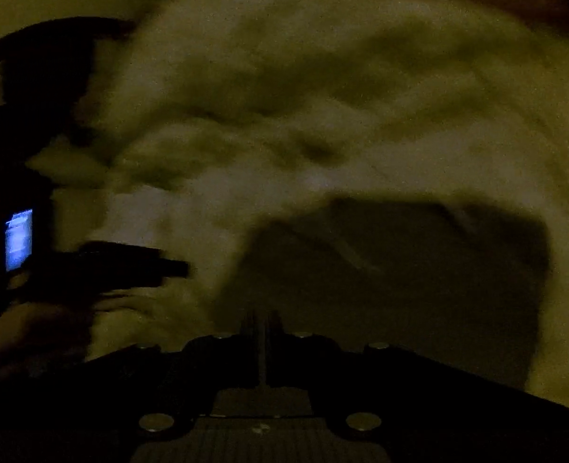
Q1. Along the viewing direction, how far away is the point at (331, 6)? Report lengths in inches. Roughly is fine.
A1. 15 in

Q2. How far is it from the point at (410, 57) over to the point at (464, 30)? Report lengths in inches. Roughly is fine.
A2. 3 in

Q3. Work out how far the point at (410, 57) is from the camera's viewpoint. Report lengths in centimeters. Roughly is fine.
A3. 37 cm

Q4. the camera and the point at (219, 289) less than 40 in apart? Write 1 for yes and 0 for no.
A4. 1

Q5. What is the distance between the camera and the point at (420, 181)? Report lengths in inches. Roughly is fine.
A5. 13 in

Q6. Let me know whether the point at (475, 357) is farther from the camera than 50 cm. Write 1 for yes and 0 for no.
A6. 0

